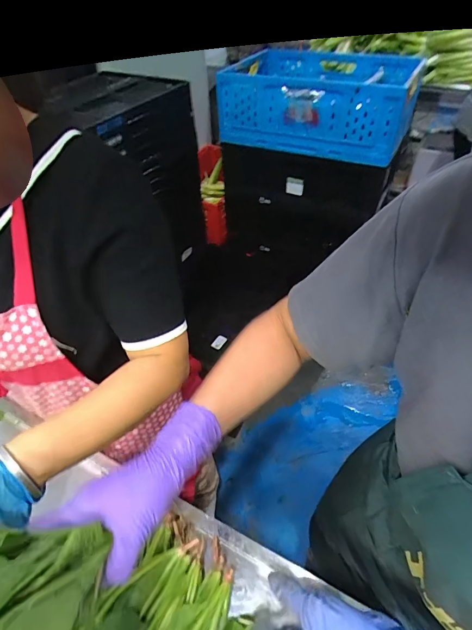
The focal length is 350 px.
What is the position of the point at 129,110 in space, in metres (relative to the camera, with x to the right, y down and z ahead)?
(-0.278, -0.535, 0.928)

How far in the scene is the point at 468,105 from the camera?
4.496 feet

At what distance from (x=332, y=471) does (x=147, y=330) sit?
901mm

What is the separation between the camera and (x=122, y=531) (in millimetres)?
281

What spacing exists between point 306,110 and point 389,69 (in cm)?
25.9

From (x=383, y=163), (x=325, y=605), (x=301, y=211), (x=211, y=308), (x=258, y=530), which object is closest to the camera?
(x=325, y=605)

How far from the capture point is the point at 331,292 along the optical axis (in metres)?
0.335

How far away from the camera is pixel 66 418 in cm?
36.1

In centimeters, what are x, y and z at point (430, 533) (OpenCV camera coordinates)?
(13.1, 14.7, 23.8)

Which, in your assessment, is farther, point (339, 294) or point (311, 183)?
point (311, 183)

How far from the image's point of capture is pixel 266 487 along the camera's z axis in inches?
50.46

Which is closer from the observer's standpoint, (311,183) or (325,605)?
(325,605)

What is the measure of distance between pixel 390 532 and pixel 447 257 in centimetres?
33.1

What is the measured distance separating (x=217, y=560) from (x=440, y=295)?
0.428 m

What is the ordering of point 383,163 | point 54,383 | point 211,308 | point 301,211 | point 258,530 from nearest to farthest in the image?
point 54,383 < point 383,163 < point 258,530 < point 301,211 < point 211,308

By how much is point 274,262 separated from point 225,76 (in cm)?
72.6

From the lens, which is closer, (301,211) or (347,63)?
(301,211)

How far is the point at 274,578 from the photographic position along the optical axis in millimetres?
346

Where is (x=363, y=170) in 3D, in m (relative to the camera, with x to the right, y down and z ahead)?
(0.443, -0.502, 1.233)

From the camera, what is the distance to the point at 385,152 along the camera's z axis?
1.061 m

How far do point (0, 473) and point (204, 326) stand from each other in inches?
47.88

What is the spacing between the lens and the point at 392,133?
1.021m

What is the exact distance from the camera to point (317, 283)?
35.5cm
